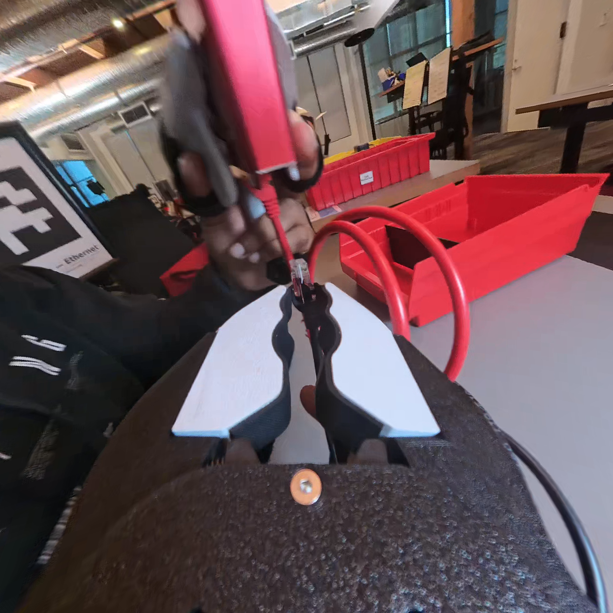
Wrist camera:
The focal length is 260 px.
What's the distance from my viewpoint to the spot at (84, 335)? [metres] 0.299 m.
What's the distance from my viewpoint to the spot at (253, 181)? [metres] 0.129 m.
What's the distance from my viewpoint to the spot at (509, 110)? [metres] 4.409 m.
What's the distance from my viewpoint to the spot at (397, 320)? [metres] 0.114 m.
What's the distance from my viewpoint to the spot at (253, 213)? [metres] 0.188 m.
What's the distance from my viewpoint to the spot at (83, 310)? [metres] 0.308 m.
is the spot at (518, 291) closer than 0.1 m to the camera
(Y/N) N.
